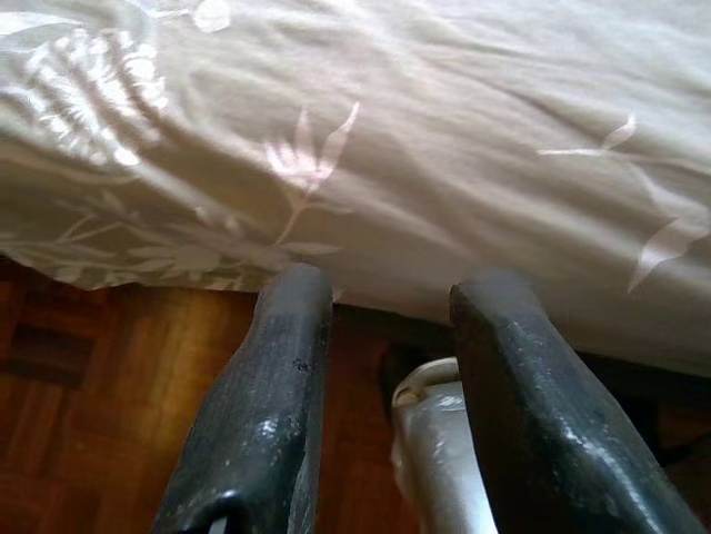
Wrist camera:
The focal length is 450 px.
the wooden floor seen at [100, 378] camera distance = 703 mm.
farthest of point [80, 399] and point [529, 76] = Point [80, 399].
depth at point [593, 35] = 246 mm.
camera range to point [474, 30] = 249 mm.
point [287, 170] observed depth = 249 mm.
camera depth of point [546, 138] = 238 mm.
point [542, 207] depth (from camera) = 240 mm.
